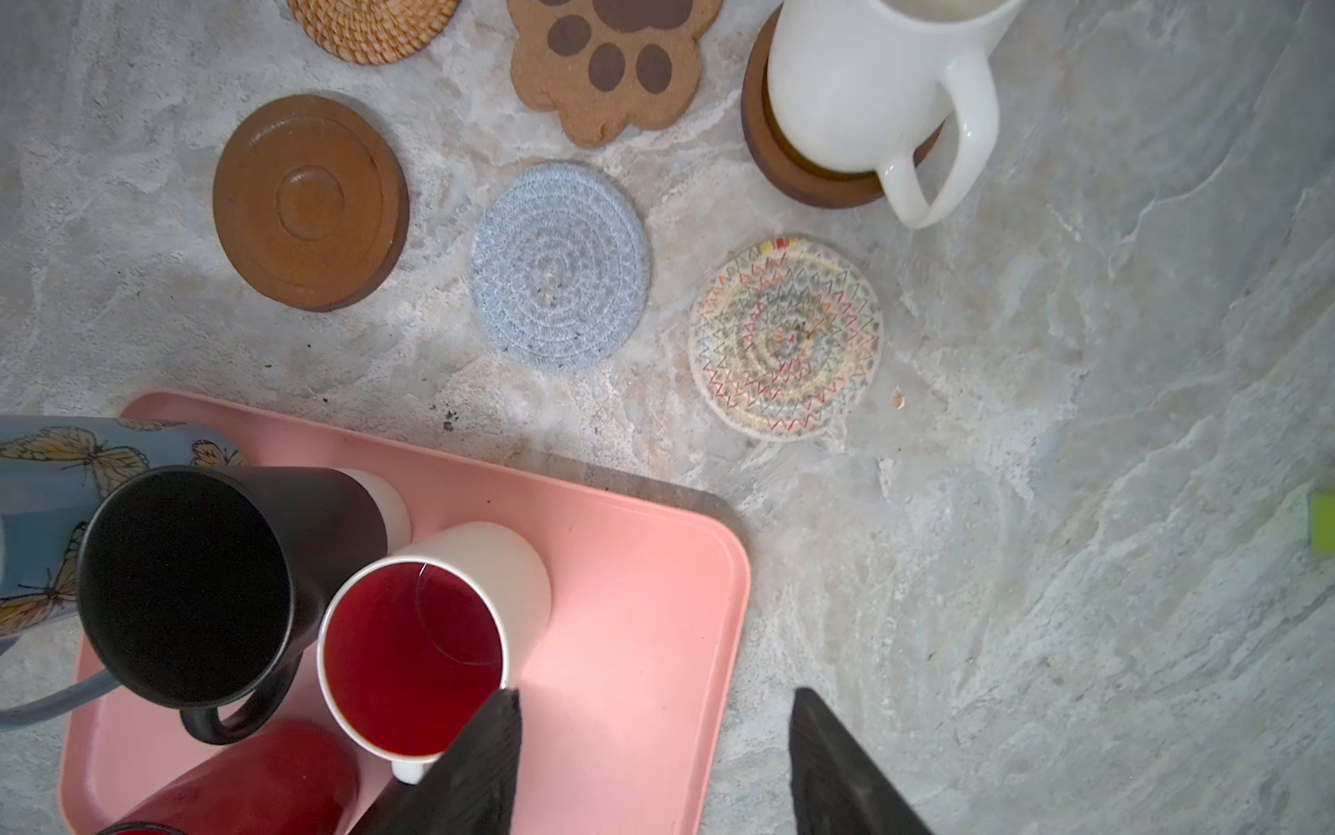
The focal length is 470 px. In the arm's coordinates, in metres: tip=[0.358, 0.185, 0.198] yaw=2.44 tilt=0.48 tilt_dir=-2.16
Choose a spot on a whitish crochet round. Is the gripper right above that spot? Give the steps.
Whitish crochet round: pixel (784, 338)
Going straight down, the gripper lands at: (656, 544)
Gap right in the picture ≈ 0.072 m
Gap up in the picture ≈ 0.110 m
Picture right, in the arm's axes = (cos(yaw), sin(yaw)) = (cos(2.44), sin(2.44)) = (-0.764, 0.645)
Picture up, in the arm's axes = (-sin(yaw), cos(yaw)) = (-0.645, -0.764)
Move = gap right * picture right + gap up * picture up = 0.072 * (-0.764, 0.645) + 0.110 * (-0.645, -0.764) = (-0.126, -0.038) m
Target = tip + move = (0.358, 0.185) + (-0.126, -0.038) = (0.232, 0.147) m
Length of the move = sqrt((-0.126)^2 + (-0.038)^2) = 0.132 m
Lined up (within 0.02 m)? 0.132 >= 0.02, so no
